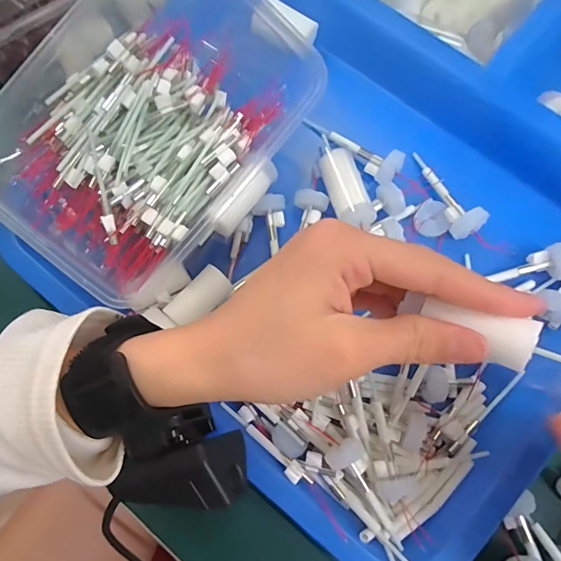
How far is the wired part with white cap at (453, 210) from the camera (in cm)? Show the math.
Edge pixels: (412, 156), (488, 219)
Physical span ≈ 6.0 cm
Apparent span = √((488 - 412)² + (219 - 156)²) = 99 px
Focal length ≈ 420 px
Distance = focal length · physical span / apparent span = 420 · 6.0 / 99 = 25.5 cm
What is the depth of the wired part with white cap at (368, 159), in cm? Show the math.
Edge pixels: (303, 123), (404, 158)
Physical span ≈ 6.6 cm
Apparent span = √((404 - 303)² + (158 - 123)²) = 107 px
Distance = focal length · physical span / apparent span = 420 · 6.6 / 107 = 25.9 cm
